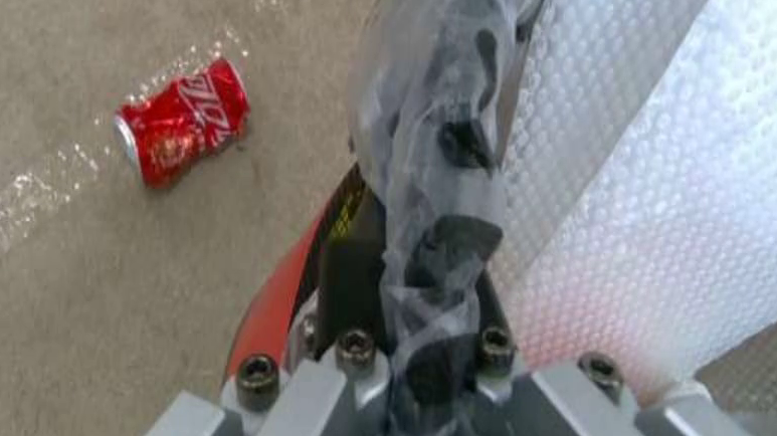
If you measured the red can at (181, 121) with a tape, what would you get along its longest side? Use a full sentence. The length of the red can at (181, 121) is about 0.122 meters.
